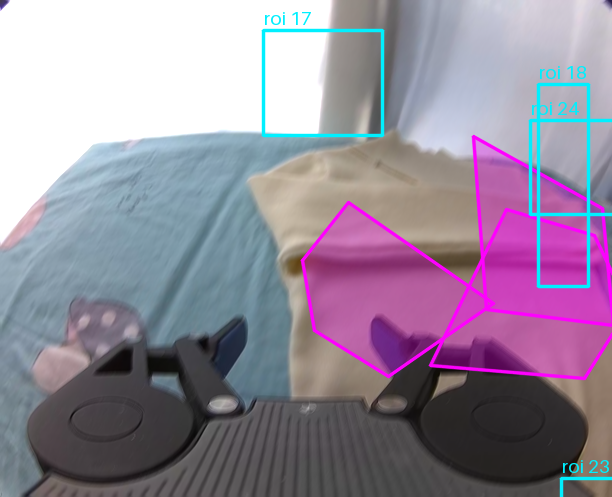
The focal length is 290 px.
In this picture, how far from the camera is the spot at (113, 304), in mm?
approximately 211 millimeters
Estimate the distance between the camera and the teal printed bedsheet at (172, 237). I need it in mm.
approximately 267 millimeters
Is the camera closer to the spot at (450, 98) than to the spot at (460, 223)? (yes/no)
no
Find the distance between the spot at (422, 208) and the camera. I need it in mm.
approximately 278 millimeters
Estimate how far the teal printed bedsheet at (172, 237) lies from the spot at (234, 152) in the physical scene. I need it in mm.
approximately 169 millimeters
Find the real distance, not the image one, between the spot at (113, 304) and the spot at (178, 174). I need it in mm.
approximately 205 millimeters
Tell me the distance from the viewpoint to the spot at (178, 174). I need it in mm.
approximately 349 millimeters
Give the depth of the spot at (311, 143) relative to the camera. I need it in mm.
approximately 388 millimeters
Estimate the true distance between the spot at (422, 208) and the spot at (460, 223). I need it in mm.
approximately 43 millimeters
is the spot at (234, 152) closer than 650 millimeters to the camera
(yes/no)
yes
